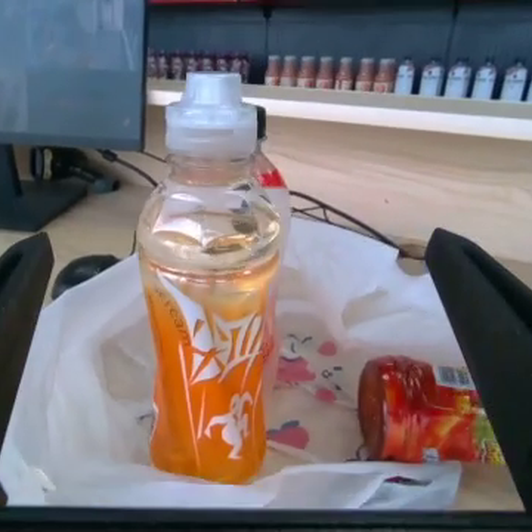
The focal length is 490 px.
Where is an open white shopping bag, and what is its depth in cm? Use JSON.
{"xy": [92, 383], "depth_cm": 37.8}
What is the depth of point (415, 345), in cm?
37.9
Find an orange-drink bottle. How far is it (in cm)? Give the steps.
Pixel: (210, 340)
Opposite edges: (141, 270), (275, 283)
Apparent span = √((275 - 141)² + (283 - 270)²) = 135 px
Real span ≈ 6.5 cm
Distance = focal length × real span / apparent span = 490 × 6.5 / 135 = 23.6 cm
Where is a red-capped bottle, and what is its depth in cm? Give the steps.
Pixel: (420, 405)
Opposite edges: (430, 364), (430, 461)
Apparent span = 461 - 364 = 97 px
Real span ≈ 6.0 cm
Distance = focal length × real span / apparent span = 490 × 6.0 / 97 = 30.3 cm
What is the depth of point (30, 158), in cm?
88.4
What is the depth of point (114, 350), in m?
0.422
